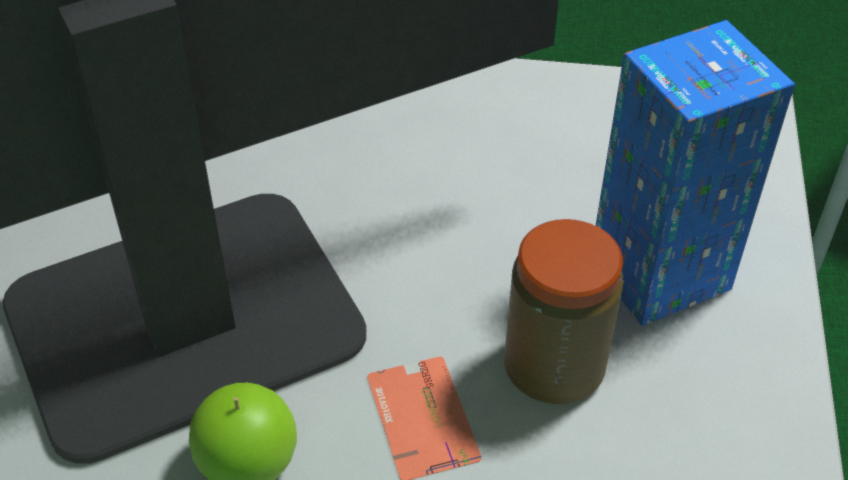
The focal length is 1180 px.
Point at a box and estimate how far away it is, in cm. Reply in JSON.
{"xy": [689, 164], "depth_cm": 71.2}
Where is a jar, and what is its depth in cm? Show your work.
Position in the image: (562, 310)
Edges: (509, 306), (616, 316)
Size in the image = √((616 − 509)² + (316 − 306)²) = 107 px
Physical size ≈ 6.5 cm
Distance = focal length × physical size ÷ size in the image = 1180 × 6.5 ÷ 107 = 71.7 cm
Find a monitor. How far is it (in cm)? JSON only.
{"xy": [143, 148], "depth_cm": 66.3}
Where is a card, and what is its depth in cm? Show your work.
Position in the image: (423, 418)
Edges: (384, 430), (461, 405)
Size in the image = √((461 − 384)² + (430 − 405)²) = 81 px
Physical size ≈ 5.4 cm
Distance = focal length × physical size ÷ size in the image = 1180 × 5.4 ÷ 81 = 78.7 cm
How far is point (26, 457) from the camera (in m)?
0.750
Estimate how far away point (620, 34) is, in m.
2.425
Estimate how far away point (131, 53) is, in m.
0.616
